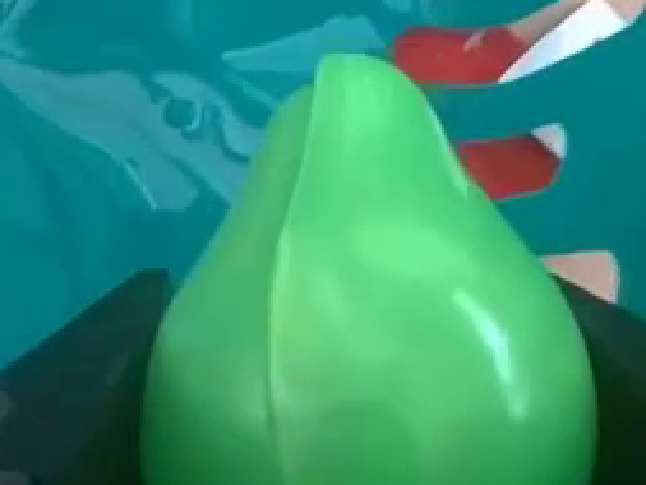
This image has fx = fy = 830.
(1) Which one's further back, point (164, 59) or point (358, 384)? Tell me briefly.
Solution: It would be point (164, 59).
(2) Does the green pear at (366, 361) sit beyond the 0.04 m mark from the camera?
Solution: yep
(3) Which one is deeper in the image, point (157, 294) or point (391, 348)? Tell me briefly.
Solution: Point (157, 294) lies farther out.
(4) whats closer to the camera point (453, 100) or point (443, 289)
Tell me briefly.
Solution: Point (443, 289) is closer to the camera.
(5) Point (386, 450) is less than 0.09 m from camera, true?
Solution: yep
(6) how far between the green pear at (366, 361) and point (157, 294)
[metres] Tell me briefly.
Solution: Close to 0.037 m.
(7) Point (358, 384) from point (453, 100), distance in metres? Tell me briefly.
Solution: They're about 0.129 m apart.
